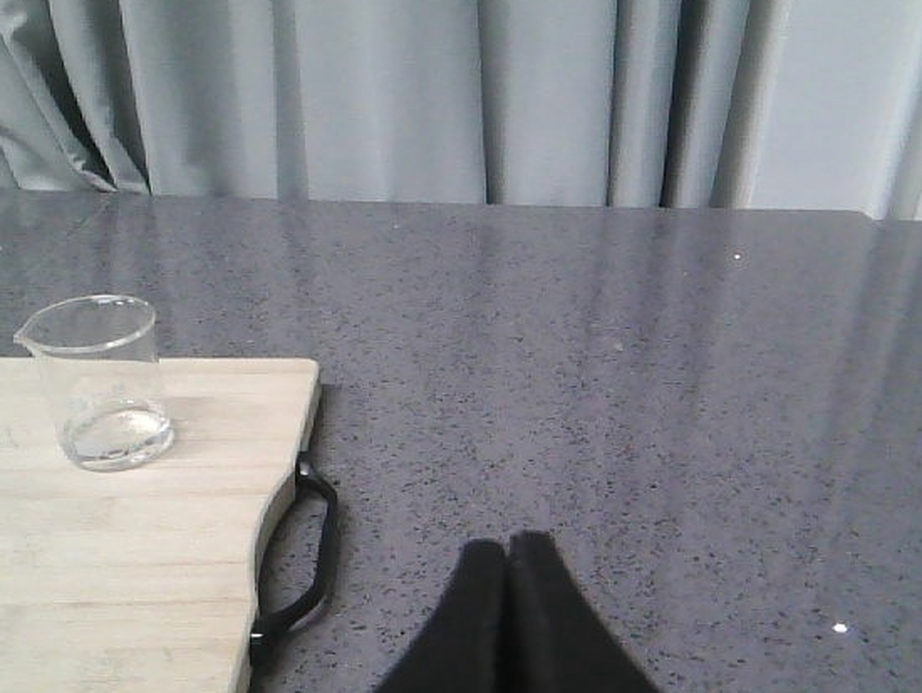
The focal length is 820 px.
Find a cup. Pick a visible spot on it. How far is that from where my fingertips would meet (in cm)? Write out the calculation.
Where the fingertips would meet: at (520, 596), depth ≈ 11.7 cm
Cup: at (91, 344), depth ≈ 33.6 cm
Ahead = object depth − fingertip depth = 33.6 − 11.7 = 21.9 cm
Right of the fingertips ≈ -17.3 cm
Down from the fingertips ≈ -4.3 cm
Distance = √(ahead² + right² + down²) = √(21.9² + (-17.3)² + (-4.3)²) = 28.2 cm
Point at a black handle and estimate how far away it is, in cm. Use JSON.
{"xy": [269, 626], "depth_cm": 28.7}
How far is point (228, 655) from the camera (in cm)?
27.2
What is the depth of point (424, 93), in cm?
70.4
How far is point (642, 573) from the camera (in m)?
0.341
